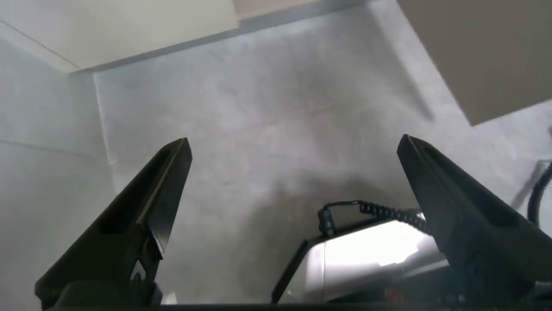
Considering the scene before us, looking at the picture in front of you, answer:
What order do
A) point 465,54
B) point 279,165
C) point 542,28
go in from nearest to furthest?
point 542,28 < point 465,54 < point 279,165

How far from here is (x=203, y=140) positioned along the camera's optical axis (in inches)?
30.43

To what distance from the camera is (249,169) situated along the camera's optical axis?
750 millimetres

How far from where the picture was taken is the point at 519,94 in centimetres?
49.9

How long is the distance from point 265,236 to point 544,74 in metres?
0.636

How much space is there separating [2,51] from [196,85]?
39.2 cm

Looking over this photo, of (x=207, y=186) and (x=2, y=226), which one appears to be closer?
(x=2, y=226)

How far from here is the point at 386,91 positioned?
77.0cm

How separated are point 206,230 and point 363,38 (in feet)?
2.239

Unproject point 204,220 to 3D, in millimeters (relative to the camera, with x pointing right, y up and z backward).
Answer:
(-186, -162, -740)

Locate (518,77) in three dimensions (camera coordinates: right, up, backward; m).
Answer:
(0.427, 0.144, -0.486)

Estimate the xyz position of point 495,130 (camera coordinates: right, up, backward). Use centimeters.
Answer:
(59.2, 7.7, -74.6)

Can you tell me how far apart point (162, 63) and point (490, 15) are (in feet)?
2.475

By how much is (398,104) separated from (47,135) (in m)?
0.833

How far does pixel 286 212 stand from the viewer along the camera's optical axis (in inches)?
28.88

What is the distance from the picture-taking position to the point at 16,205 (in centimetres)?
46.6

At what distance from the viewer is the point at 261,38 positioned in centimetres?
79.4

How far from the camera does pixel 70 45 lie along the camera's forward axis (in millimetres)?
601

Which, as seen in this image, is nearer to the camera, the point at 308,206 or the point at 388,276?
the point at 388,276

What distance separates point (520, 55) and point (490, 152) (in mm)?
355

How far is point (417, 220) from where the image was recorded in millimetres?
481

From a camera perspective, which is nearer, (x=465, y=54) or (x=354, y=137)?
(x=465, y=54)

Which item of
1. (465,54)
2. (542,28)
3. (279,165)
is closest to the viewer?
(542,28)
